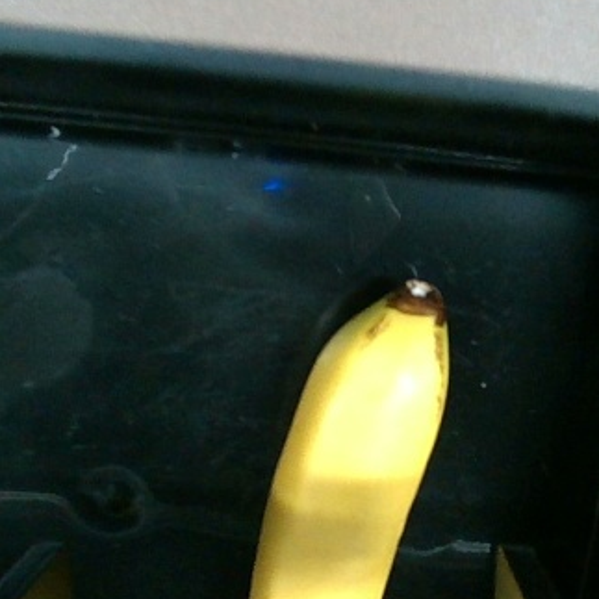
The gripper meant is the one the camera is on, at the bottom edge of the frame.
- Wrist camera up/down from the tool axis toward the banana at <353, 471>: up
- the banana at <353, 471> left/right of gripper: right
